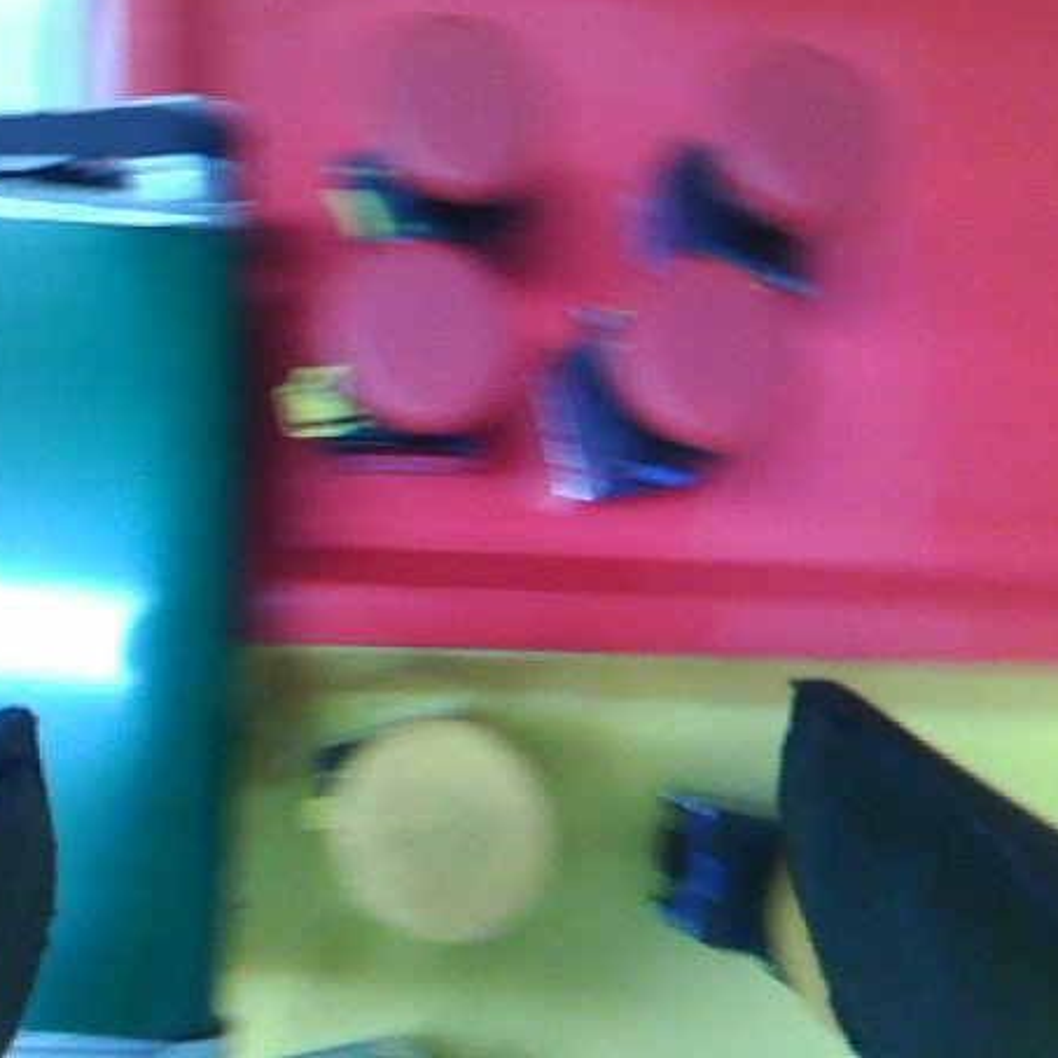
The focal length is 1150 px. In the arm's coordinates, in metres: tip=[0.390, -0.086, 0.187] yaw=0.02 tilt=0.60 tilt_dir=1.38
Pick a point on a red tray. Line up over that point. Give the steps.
Red tray: at (956, 496)
Where the gripper would land: (363, 767)
Offset right in the image: about 0.166 m
Offset up in the image: about 0.065 m
Image right, in the arm's axes = (cos(yaw), sin(yaw)) = (cos(0.02), sin(0.02)) = (1.000, 0.020)
Image up, in the arm's axes = (-sin(yaw), cos(yaw)) = (-0.020, 1.000)
Move = offset right * image right + offset up * image up = 0.166 * (1.000, 0.020) + 0.065 * (-0.020, 1.000) = (0.165, 0.068) m
Target = tip + move = (0.390, -0.086) + (0.165, 0.068) = (0.555, -0.018) m
Length of the move = sqrt(0.165^2 + 0.068^2) = 0.178 m
Already lined up (within 0.02 m)? 0.178 >= 0.02, so no
